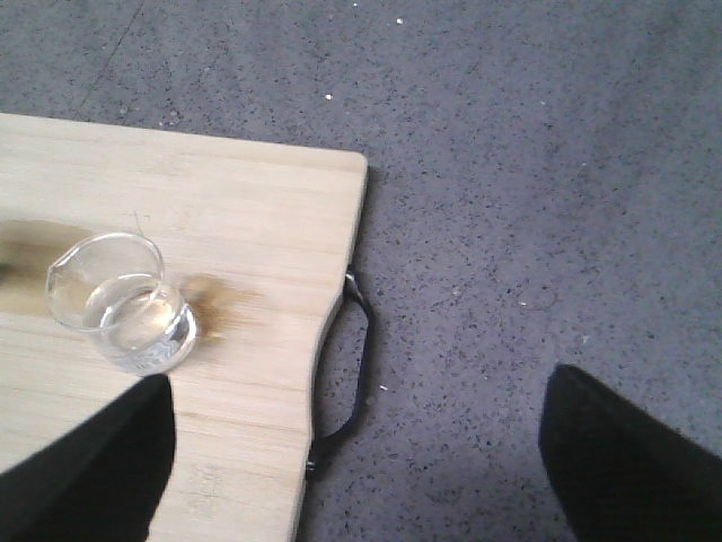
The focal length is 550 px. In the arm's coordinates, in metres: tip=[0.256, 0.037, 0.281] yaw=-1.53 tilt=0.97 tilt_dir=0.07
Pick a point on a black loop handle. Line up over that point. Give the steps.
Black loop handle: pixel (322, 446)
Going straight down, the gripper lands at: (389, 537)
Offset right in the image ≈ -0.030 m
Offset up in the image ≈ 0.037 m
Image right, in the arm's axes = (cos(yaw), sin(yaw)) = (cos(-1.53), sin(-1.53)) = (0.041, -0.999)
Image up, in the arm's axes = (-sin(yaw), cos(yaw)) = (0.999, 0.041)
Move = offset right * image right + offset up * image up = -0.030 * (0.041, -0.999) + 0.037 * (0.999, 0.041) = (0.036, 0.031) m
Target = tip + move = (0.256, 0.037) + (0.036, 0.031) = (0.292, 0.068) m
Distance to move = sqrt(0.036^2 + 0.031^2) = 0.048 m
Lined up before moving (within 0.02 m)? 0.048 >= 0.02, so no
